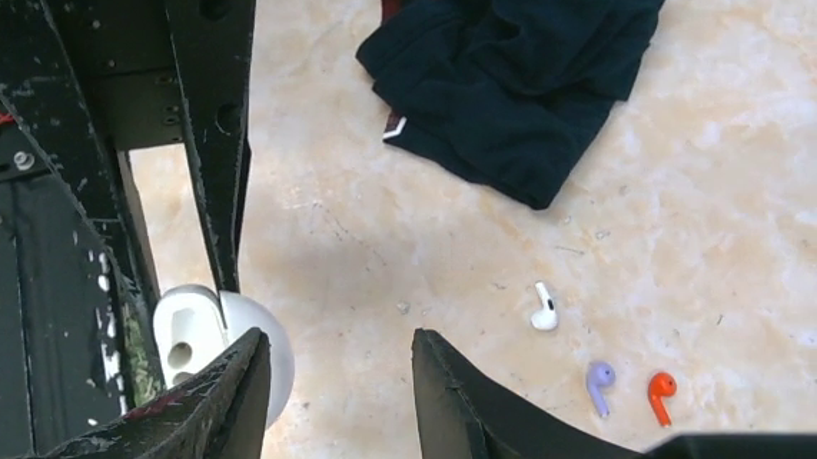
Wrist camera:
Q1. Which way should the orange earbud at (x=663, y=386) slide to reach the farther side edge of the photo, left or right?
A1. Left

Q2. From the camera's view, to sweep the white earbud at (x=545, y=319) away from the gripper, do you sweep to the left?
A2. No

